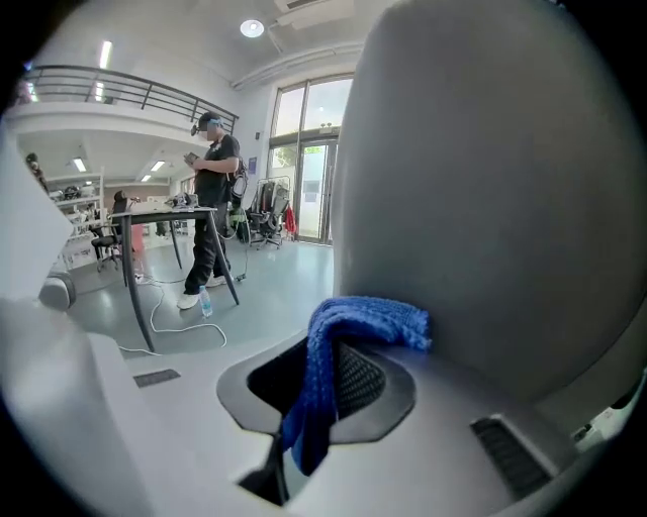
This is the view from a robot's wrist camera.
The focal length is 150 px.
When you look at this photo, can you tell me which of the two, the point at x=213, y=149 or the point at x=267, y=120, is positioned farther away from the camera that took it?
the point at x=267, y=120
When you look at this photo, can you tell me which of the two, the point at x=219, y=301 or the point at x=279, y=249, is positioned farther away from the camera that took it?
the point at x=279, y=249
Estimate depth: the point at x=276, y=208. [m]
2.73 m
